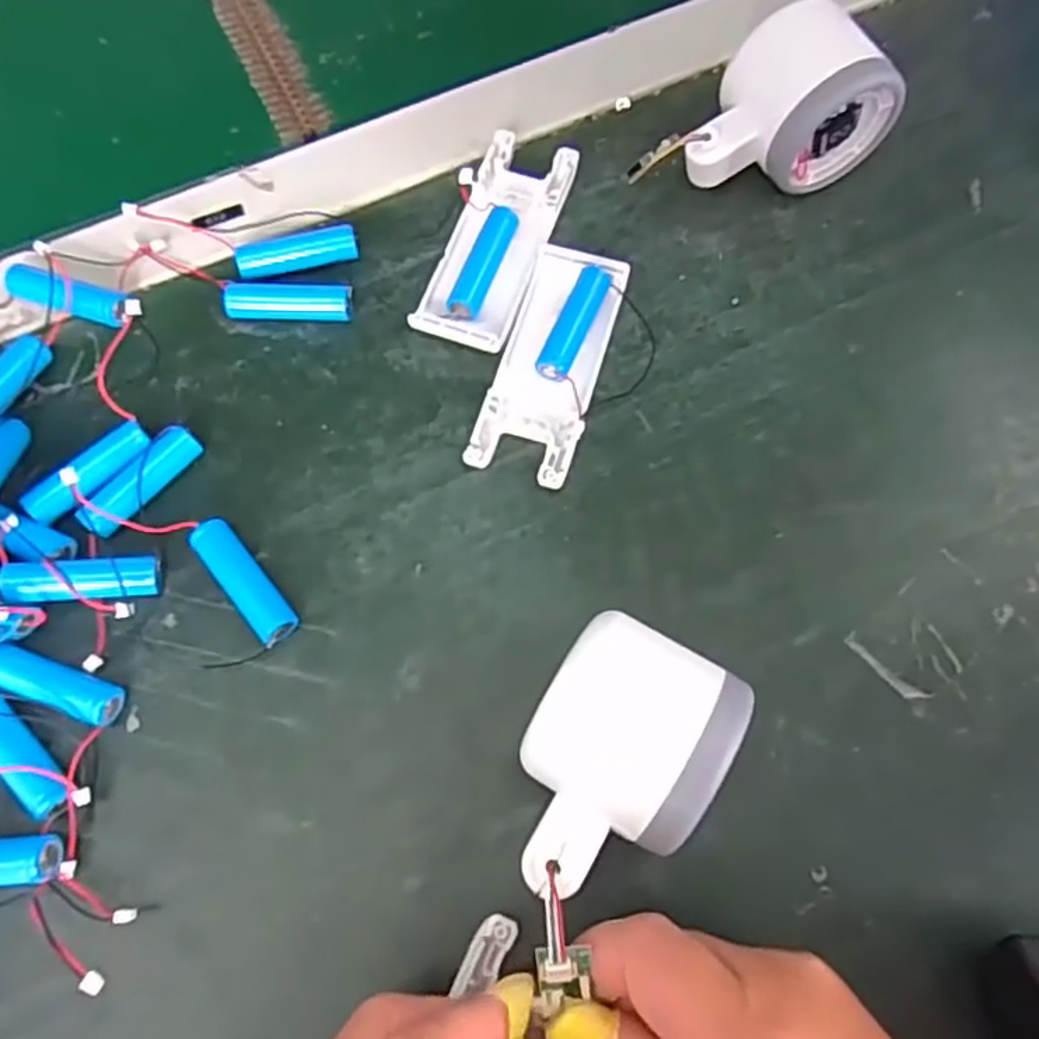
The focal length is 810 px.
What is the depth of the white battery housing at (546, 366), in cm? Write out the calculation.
Opposite edges: (620, 261), (538, 485)
True size ≈ 9.7 cm
Size in the image = √((620 − 538)² + (485 − 261)²) = 239 px
Distance = focal length × true size ÷ size in the image = 810 × 9.7 ÷ 239 = 32.9 cm
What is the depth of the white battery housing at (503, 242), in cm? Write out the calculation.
Opposite edges: (513, 133), (439, 338)
True size ≈ 9.4 cm
Size in the image = √((513 − 439)² + (338 − 133)²) = 218 px
Distance = focal length × true size ÷ size in the image = 810 × 9.4 ÷ 218 = 34.9 cm
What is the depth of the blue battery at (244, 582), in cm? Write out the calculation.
Opposite edges: (200, 524), (285, 637)
True size ≈ 5.2 cm
Size in the image = √((285 − 200)² + (637 − 524)²) = 141 px
Distance = focal length × true size ÷ size in the image = 810 × 5.2 ÷ 141 = 29.9 cm
